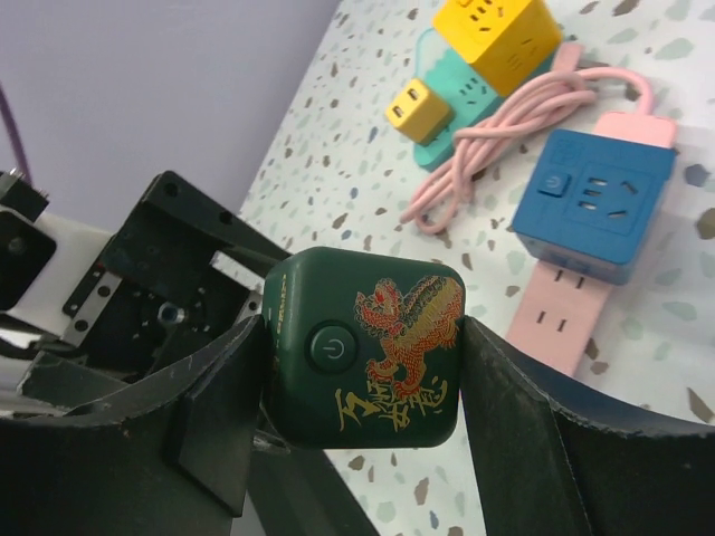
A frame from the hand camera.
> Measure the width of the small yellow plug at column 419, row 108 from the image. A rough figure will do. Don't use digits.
Forty-eight millimetres.
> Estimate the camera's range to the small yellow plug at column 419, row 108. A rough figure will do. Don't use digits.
Three hundred fifty millimetres.
